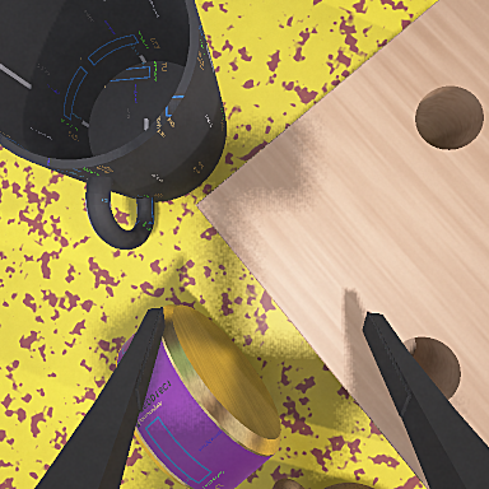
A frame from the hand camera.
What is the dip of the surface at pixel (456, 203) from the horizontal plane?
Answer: 0 degrees
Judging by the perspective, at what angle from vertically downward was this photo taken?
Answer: 5 degrees
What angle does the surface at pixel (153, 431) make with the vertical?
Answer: 81 degrees
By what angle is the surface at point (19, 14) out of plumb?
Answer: 0 degrees
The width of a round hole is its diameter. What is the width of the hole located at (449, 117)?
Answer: 2.7 centimeters
